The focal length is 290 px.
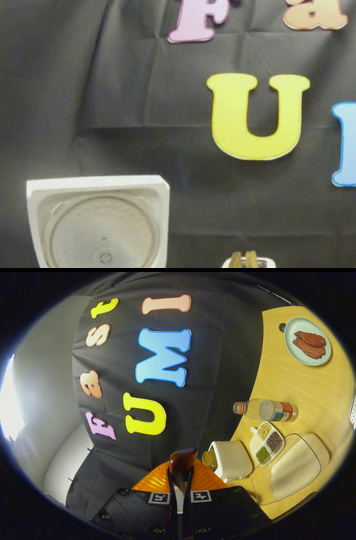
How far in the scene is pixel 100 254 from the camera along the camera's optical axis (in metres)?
0.46

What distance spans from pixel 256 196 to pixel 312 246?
11.16 inches

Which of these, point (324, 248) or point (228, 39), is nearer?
point (324, 248)

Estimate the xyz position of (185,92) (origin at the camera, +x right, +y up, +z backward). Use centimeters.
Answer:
(2.4, 17.2, -102.9)

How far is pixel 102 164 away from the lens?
1.06 m

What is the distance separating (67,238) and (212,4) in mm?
1076

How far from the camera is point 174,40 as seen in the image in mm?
1092

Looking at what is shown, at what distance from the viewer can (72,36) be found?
3.473ft

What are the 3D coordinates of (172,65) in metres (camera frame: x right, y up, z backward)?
(-0.031, 0.296, -1.066)

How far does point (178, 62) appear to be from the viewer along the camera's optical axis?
106.3 centimetres

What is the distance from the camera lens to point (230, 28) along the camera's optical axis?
1.03 m

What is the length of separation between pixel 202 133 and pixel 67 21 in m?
0.77

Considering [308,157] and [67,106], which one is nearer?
[308,157]

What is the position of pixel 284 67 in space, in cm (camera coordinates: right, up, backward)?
(36.8, 28.1, -94.5)

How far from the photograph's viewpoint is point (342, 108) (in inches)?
33.51

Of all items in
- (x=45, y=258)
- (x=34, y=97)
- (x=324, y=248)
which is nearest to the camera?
(x=45, y=258)

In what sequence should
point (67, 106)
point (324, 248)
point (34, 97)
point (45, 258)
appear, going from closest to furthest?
point (45, 258) < point (324, 248) < point (34, 97) < point (67, 106)

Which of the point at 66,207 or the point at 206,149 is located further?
the point at 206,149

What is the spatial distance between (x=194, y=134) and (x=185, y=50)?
38.1cm

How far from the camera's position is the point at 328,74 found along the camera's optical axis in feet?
2.91

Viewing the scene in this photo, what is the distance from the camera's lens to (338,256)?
2.516ft

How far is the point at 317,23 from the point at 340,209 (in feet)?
2.65

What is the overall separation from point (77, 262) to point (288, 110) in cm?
81.6
